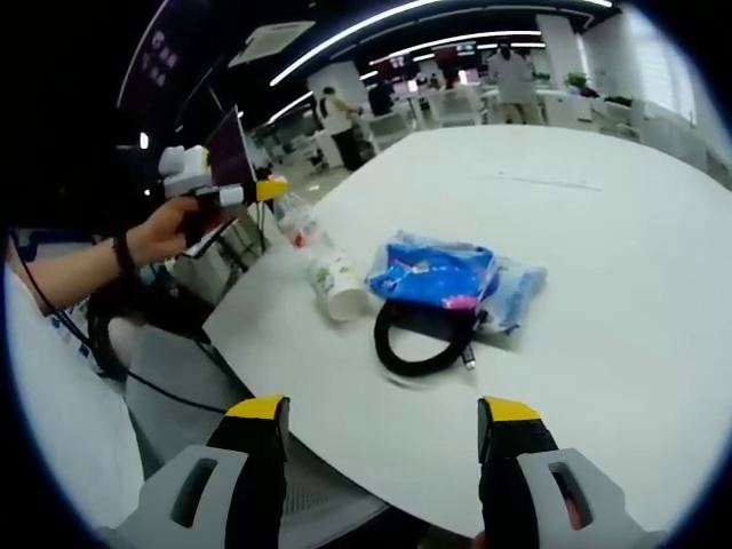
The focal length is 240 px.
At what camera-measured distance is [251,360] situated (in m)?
0.34

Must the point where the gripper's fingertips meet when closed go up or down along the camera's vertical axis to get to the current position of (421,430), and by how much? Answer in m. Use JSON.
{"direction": "down", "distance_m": 0.078}

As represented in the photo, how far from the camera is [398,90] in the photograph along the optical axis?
2.64 meters

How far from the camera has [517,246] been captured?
0.988 ft

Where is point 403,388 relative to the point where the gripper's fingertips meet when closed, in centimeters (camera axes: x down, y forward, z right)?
(4.9, 10.2, 1.6)

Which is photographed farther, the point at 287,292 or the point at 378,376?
the point at 287,292

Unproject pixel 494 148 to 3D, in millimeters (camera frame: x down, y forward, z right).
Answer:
(-416, 585, 357)

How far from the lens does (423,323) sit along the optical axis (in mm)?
274

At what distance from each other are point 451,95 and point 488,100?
29.07 inches

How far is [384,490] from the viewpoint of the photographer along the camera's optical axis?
0.525 ft

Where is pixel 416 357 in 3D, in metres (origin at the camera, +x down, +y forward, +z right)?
(0.076, 0.248, 0.043)

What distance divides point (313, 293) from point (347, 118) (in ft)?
10.57

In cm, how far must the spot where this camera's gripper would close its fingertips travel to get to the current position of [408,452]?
11.1

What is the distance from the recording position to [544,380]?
175mm

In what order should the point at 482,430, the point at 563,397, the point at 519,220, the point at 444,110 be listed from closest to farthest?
1. the point at 482,430
2. the point at 563,397
3. the point at 519,220
4. the point at 444,110

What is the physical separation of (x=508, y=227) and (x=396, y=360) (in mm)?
270

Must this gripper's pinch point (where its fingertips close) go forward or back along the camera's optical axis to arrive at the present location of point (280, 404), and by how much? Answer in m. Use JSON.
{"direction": "back", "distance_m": 0.033}

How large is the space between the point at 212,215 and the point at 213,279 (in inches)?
43.15

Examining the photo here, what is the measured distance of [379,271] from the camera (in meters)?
0.29

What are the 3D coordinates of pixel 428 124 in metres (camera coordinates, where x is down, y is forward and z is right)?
(-2.573, 3.185, 0.828)

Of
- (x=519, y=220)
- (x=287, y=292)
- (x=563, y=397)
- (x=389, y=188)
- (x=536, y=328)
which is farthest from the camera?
(x=389, y=188)

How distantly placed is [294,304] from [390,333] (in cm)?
19.1

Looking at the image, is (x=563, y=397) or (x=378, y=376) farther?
(x=378, y=376)

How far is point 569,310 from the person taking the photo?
0.681 ft

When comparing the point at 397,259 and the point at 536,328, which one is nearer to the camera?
the point at 536,328

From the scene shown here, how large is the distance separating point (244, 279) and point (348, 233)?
294 mm

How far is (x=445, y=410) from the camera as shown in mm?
198
